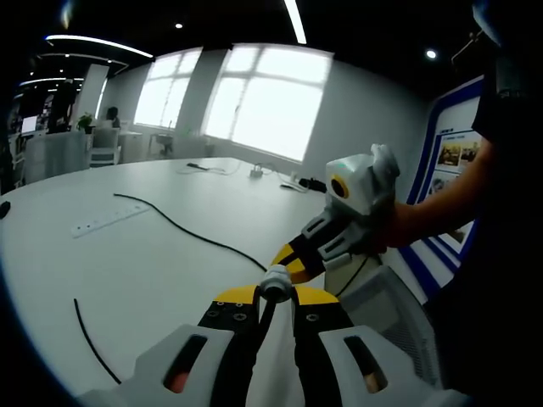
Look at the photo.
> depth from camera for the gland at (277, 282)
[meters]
0.103
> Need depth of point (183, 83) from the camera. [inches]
106.6
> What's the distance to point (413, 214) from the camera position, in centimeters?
18.8
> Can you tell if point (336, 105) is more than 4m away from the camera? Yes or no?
no
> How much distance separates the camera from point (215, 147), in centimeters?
274.6
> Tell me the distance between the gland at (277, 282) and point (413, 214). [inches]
8.1
